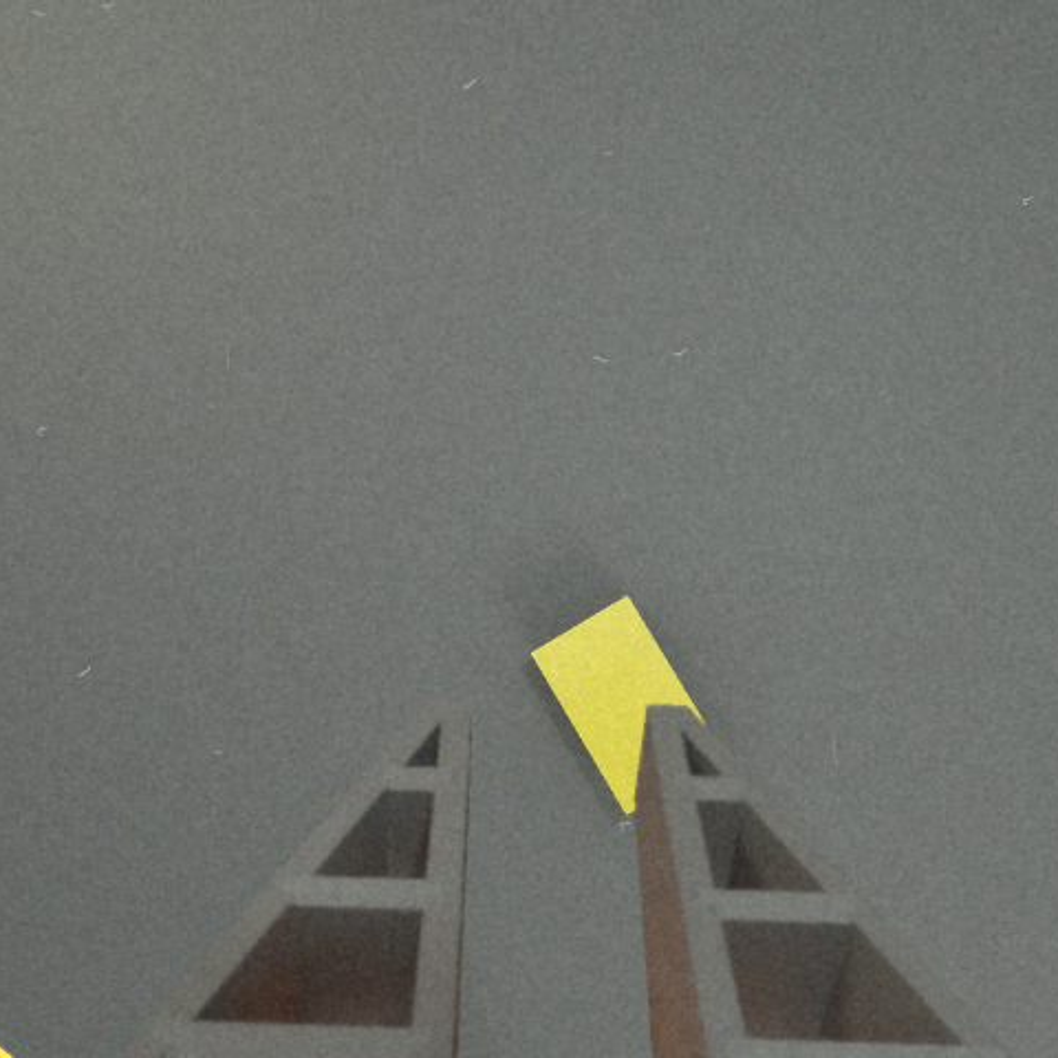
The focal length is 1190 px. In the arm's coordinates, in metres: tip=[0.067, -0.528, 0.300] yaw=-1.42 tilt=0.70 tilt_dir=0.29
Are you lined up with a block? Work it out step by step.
Block: pixel (611, 688)
Where the gripper would land if lowered straight down: (605, 674)
Offset right in the picture ≈ 0.002 m
Offset up in the picture ≈ -0.004 m
Picture right, in the arm's axes = (cos(yaw), sin(yaw)) = (cos(-1.42), sin(-1.42)) = (0.150, -0.989)
Picture up, in the arm's axes = (-sin(yaw), cos(yaw)) = (0.989, 0.150)
Move = offset right · picture right + offset up · picture up = 0.002 · (0.150, -0.989) + (-0.004) · (0.989, 0.150) = (-0.004, -0.003) m
Goal = tip + move = (0.067, -0.528) + (-0.004, -0.003) = (0.063, -0.531) m
Length of the move = √((-0.004)² + (-0.003)²) = 0.005 m
Lined up (within 0.02 m)? 0.005 < 0.02, so yes
